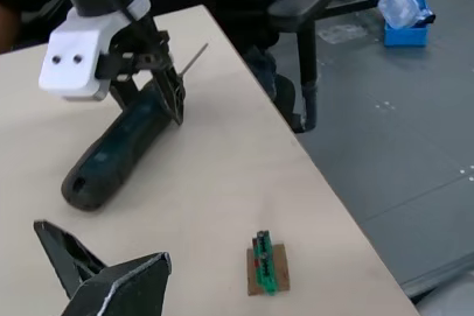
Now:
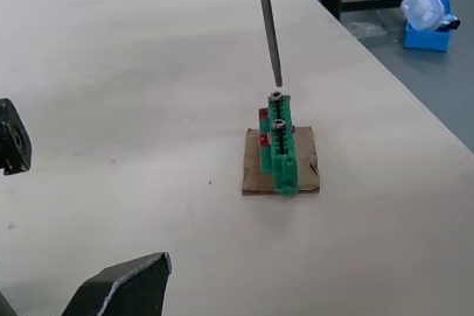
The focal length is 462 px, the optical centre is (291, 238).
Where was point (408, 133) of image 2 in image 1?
[339, 243]
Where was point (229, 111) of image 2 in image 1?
[235, 235]
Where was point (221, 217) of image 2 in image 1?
[238, 312]
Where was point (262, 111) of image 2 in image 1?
[254, 240]
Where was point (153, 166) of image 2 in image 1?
[197, 281]
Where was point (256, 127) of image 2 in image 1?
[251, 249]
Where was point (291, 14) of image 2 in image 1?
[268, 138]
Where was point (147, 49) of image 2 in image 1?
[177, 183]
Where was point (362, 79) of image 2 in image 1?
[314, 199]
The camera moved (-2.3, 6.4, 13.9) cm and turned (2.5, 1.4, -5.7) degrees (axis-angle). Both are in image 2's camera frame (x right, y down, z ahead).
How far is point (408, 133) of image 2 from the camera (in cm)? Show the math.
In image 1: (339, 243)
Lens distortion: small
Without the rotation = (339, 243) rotated by (-2.5, -1.4, 5.7) degrees = (326, 267)
Disparity in y = 267 − 133 = 134 px
Pixels from centre = 267 − 238 = 29 px
Depth = (focal length × move down − pixels from centre × move ahead) ÷ disparity = (462 × 6.4 − 29 × 13.9) ÷ 134 = (2956.8 − 403.1) ÷ 134 = 2553.7 ÷ 134 = 19.1 cm
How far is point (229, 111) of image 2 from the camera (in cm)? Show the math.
In image 1: (235, 235)
Lens distortion: small
Without the rotation = (235, 235) rotated by (-2.5, -1.4, 5.7) degrees = (223, 249)
Disparity in y = 249 − 111 = 138 px
Pixels from centre = 249 − 238 = 11 px
Depth = (focal length × move down − pixels from centre × move ahead) ÷ disparity = (462 × 6.4 − 11 × 13.9) ÷ 138 = (2956.8 − 152.9) ÷ 138 = 2803.9 ÷ 138 = 20.3 cm
